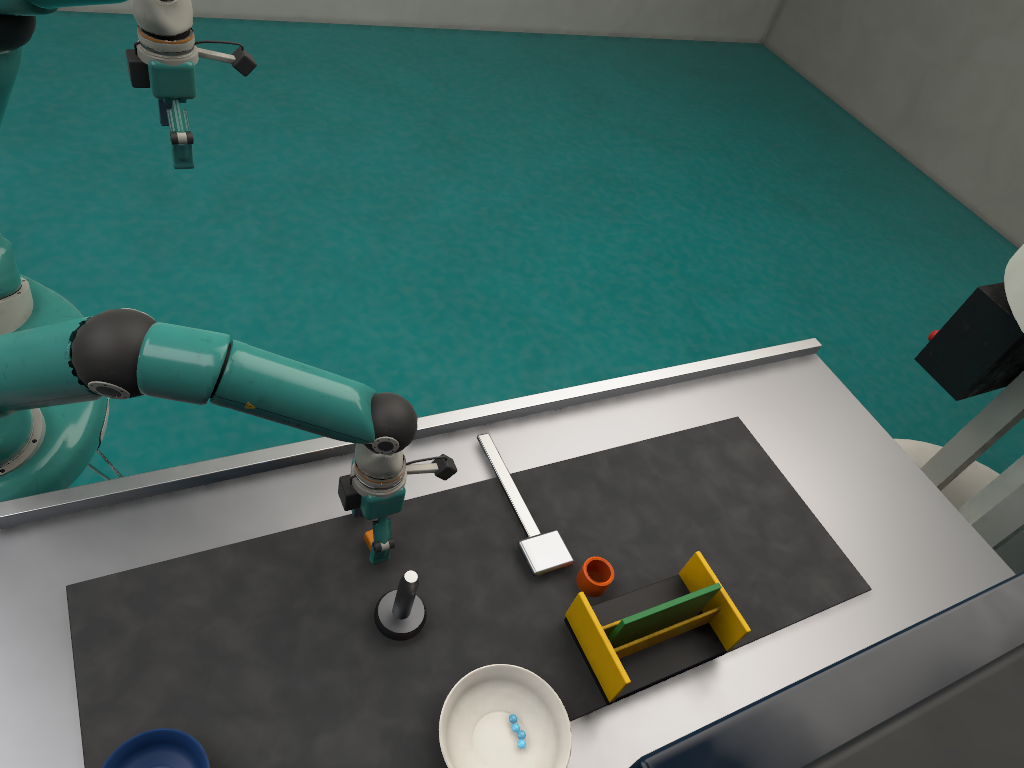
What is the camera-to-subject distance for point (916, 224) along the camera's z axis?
423.3cm

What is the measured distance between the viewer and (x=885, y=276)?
3.758 meters

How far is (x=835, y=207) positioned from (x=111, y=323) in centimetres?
414.0

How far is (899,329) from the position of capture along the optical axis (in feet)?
11.354

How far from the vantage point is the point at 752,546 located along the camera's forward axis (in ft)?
3.937

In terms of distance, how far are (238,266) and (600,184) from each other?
1.832 metres

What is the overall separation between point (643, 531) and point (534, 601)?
0.227 meters

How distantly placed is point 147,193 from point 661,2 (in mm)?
3717

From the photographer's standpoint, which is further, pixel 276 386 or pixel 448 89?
pixel 448 89

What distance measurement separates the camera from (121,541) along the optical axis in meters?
0.970

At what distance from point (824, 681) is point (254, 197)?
3.133m

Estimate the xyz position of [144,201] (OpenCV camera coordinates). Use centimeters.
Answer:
(-139.1, -69.1, 283.4)

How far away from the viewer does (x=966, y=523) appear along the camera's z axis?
1.359 m

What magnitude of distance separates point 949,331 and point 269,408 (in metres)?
2.130

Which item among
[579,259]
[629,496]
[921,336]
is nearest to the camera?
[629,496]

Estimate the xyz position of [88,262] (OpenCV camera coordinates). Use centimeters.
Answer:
(-144.6, -41.5, 255.7)

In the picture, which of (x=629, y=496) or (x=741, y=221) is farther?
(x=741, y=221)

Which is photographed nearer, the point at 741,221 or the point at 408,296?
the point at 408,296

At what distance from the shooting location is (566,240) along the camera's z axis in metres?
3.315

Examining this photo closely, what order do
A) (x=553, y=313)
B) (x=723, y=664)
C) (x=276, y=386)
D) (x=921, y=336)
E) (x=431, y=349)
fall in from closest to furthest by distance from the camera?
(x=276, y=386), (x=723, y=664), (x=431, y=349), (x=553, y=313), (x=921, y=336)

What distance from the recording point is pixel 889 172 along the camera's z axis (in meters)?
4.630

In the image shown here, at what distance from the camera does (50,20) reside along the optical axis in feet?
11.619

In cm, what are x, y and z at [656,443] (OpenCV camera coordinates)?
(25.2, 10.4, 130.4)
